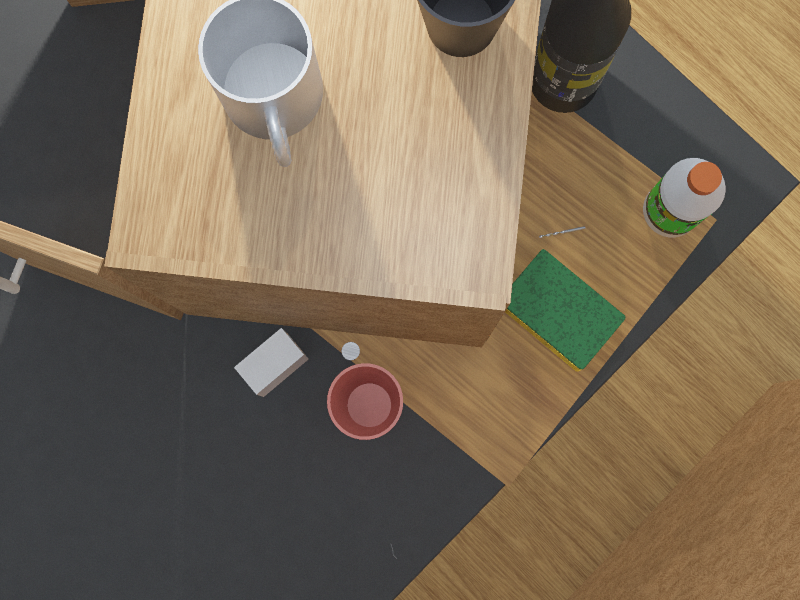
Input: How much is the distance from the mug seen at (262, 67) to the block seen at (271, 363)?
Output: 34.1 cm
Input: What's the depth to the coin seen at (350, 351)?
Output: 115.5 cm
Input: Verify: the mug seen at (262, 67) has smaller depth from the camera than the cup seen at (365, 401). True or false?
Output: true
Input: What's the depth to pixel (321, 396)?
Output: 115.2 cm
